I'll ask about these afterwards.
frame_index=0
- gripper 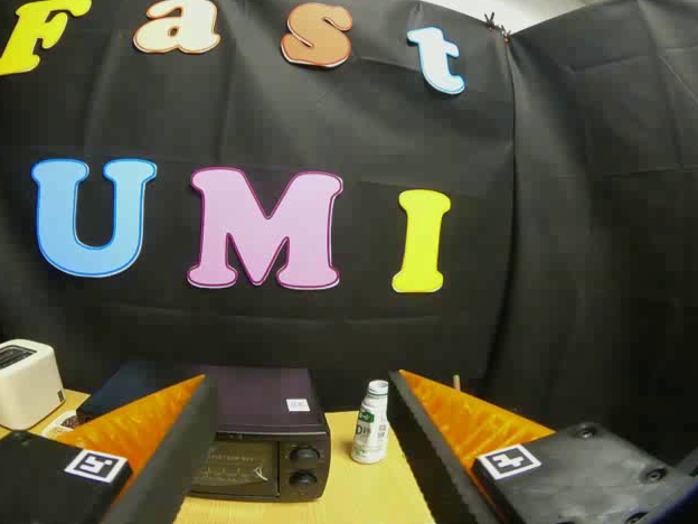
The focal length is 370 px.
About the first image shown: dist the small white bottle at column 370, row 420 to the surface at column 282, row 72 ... 929 mm
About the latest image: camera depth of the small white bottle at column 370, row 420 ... 555 mm
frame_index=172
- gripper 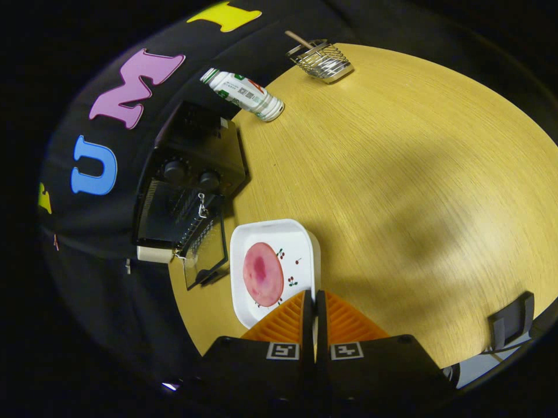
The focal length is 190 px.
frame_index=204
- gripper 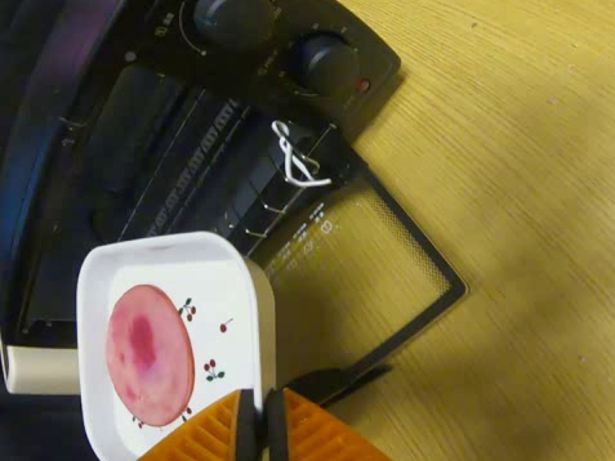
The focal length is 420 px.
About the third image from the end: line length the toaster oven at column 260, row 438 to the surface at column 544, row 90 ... 1358 mm
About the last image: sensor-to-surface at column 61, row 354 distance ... 481 mm
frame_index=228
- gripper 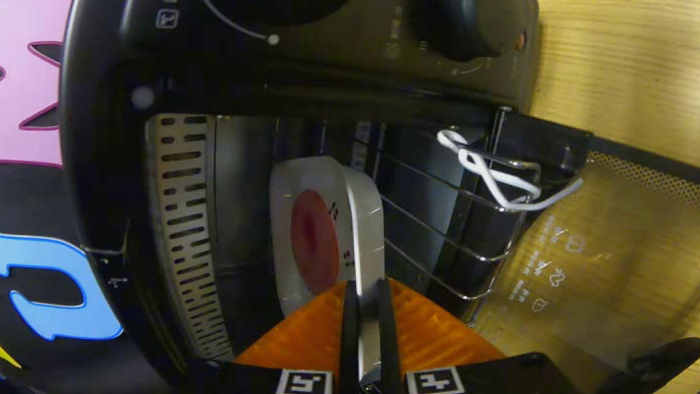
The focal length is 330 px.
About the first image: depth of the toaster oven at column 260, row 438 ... 386 mm
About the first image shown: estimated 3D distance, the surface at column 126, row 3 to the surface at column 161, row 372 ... 1116 mm
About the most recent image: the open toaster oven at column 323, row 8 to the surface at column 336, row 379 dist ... 109 mm
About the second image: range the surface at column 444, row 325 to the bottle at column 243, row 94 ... 501 mm
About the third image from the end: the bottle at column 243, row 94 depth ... 296 mm
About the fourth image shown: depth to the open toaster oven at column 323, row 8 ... 65 mm
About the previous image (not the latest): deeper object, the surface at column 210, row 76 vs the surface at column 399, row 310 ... The surface at column 399, row 310
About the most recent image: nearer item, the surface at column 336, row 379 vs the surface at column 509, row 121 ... The surface at column 336, row 379
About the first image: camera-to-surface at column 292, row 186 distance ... 841 mm
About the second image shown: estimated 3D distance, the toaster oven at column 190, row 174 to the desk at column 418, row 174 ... 324 mm
